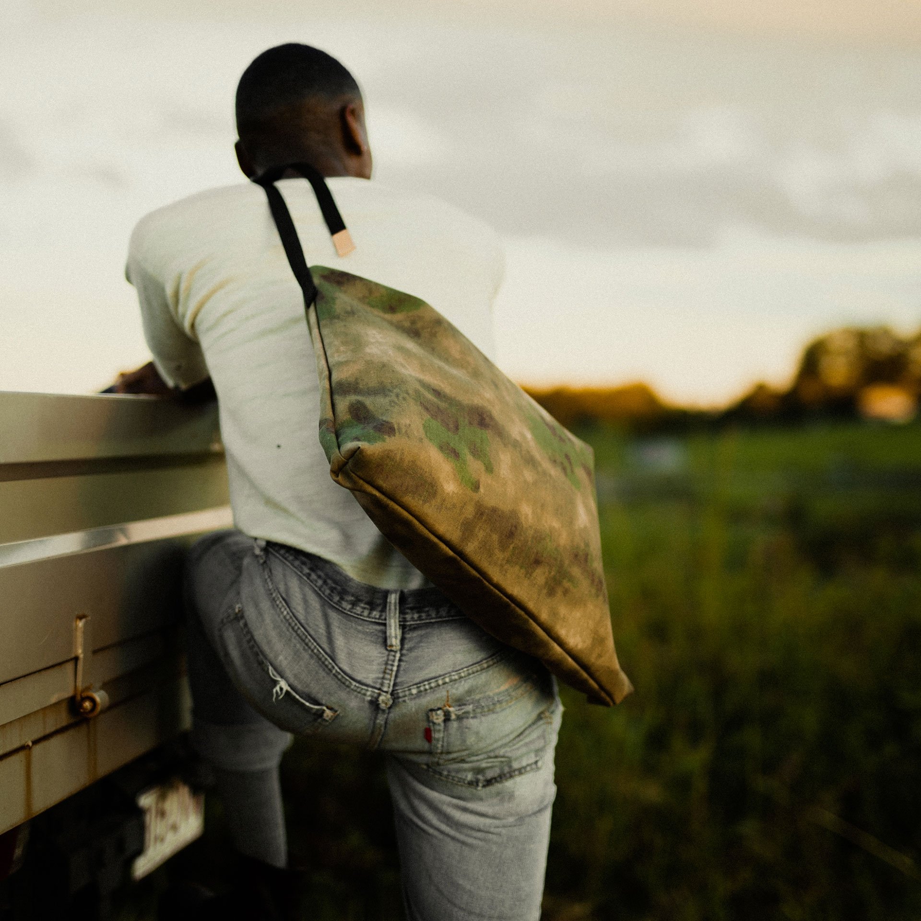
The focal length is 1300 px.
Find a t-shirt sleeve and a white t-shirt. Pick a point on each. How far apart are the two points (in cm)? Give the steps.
T-shirt sleeve: at (164, 324), depth: about 163.3 cm
White t-shirt: at (271, 349), depth: about 148.8 cm
Difference across the image: about 16.2 cm
Depth difference = 163.3 - 148.8 = 14.5 cm
Distance = sqrt(difference across the image^2 + depth difference^2) = sqrt(16.2^2 + 14.5^2) = 21.7 cm
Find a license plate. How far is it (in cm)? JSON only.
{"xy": [168, 823], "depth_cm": 183.0}
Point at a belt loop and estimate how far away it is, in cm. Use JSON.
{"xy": [393, 621], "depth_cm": 142.3}
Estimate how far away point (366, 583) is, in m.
1.431
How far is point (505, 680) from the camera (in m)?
1.475
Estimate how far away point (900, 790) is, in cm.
243.3
